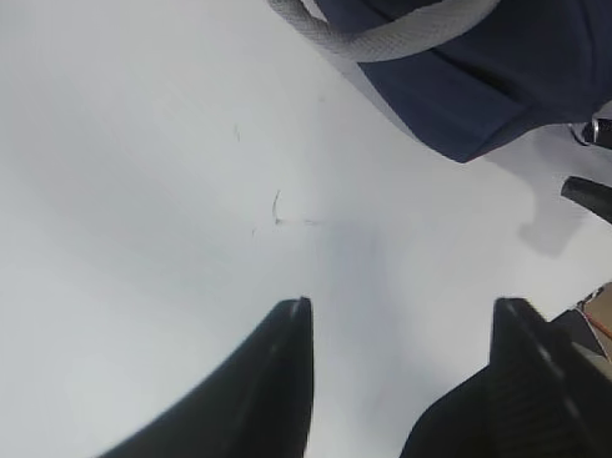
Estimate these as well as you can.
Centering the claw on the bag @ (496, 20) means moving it 3.4 cm right and 4.8 cm up.
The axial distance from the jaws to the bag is 12.2 cm.
